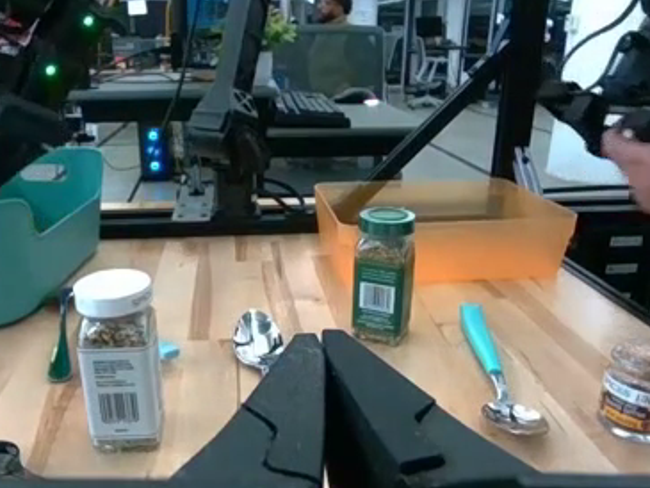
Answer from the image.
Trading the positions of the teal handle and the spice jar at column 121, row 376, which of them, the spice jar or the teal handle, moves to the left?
the teal handle

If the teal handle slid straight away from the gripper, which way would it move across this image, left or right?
right

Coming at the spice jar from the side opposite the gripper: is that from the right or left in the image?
left

